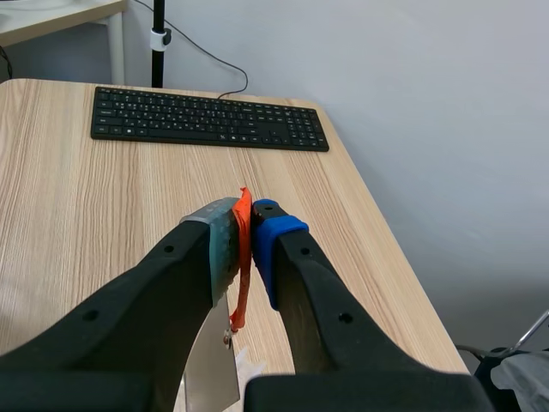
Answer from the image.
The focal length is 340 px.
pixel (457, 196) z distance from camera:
736 millimeters
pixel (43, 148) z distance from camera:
474 millimeters
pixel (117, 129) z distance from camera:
517 millimeters
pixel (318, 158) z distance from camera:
636 millimeters
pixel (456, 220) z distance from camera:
771 millimeters
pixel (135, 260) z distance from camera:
414 millimeters
